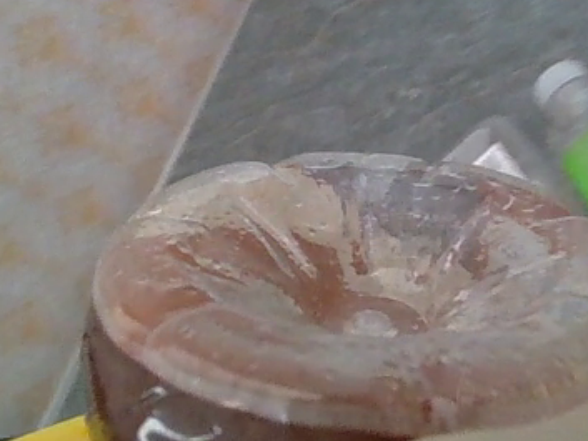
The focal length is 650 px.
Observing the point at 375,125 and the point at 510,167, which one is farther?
the point at 375,125

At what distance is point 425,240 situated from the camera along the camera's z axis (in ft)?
0.270

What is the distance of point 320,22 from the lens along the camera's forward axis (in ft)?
2.069

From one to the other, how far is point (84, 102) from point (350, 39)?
1.067 feet

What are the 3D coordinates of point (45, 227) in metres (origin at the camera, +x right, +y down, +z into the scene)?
(-0.269, 0.006, 0.745)

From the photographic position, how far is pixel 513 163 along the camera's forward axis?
0.350 metres

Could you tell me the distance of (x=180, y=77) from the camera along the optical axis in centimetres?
80.8

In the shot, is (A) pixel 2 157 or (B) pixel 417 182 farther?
(A) pixel 2 157

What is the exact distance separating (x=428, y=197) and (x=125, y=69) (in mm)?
731

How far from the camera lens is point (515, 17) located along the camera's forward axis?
45.9 cm

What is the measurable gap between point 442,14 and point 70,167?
0.448 metres

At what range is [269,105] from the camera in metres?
0.637

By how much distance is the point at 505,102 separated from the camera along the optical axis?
0.436m

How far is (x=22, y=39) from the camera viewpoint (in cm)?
69.2

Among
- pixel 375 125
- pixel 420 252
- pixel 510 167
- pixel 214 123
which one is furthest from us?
pixel 214 123

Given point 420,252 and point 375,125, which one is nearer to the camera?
point 420,252

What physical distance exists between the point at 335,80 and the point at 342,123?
53mm

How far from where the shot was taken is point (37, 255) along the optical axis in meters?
0.746

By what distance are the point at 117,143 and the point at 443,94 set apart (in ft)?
1.423

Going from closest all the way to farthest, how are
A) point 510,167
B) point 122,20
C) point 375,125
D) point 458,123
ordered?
point 510,167, point 458,123, point 375,125, point 122,20

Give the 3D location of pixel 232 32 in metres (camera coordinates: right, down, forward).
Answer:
(-0.072, -0.224, 0.772)

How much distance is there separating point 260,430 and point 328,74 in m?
0.563

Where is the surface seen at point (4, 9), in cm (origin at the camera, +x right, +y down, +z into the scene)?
(-29.1, -21.4, 67.5)
